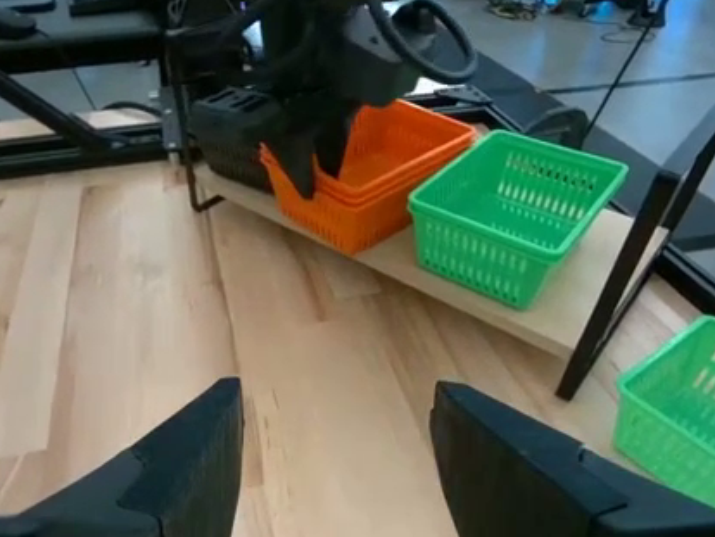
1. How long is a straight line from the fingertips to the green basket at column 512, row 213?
44.3 centimeters
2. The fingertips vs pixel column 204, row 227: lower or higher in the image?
lower
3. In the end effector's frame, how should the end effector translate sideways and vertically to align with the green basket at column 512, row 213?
18.5 centimeters right and 4.3 centimeters down
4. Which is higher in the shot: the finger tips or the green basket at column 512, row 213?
the green basket at column 512, row 213
